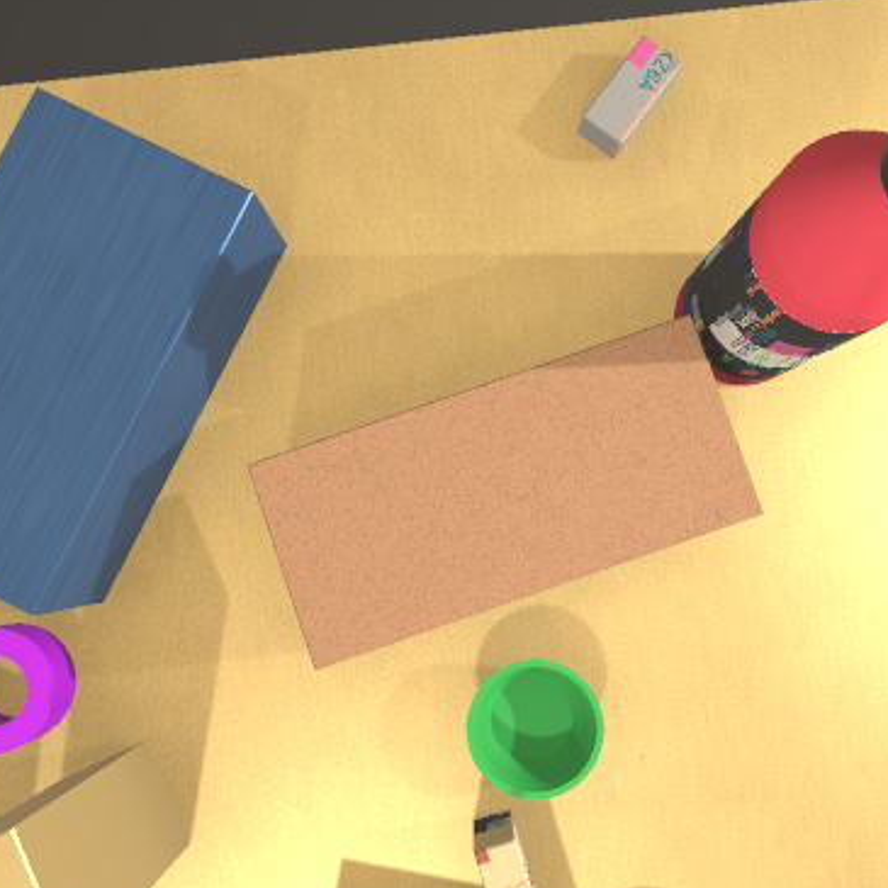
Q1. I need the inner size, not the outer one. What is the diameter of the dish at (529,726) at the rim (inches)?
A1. 2.2 inches.

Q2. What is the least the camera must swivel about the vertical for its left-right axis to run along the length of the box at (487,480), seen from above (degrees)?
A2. 19 degrees.

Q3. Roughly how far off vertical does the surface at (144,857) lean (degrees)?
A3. 0 degrees.

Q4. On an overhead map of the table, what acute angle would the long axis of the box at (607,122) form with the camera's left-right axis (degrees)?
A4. 53 degrees.

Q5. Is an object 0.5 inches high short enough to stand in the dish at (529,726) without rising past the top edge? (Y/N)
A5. Y.

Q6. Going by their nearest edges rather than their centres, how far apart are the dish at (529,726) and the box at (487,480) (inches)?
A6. 1.2 inches.

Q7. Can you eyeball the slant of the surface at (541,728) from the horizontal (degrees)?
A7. 0 degrees.

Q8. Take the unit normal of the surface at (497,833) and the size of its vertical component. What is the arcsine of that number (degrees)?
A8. 1 degree.

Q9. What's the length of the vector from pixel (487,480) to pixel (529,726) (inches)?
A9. 5.1 inches.

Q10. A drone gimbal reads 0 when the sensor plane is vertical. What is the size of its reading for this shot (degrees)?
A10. 83 degrees.

